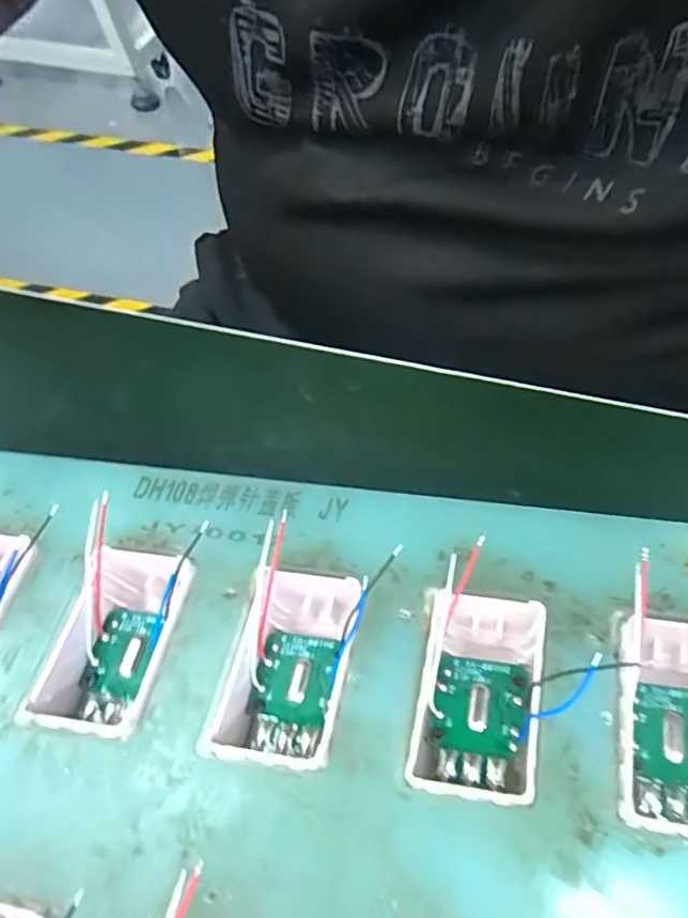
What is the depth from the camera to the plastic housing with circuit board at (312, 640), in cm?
10.7
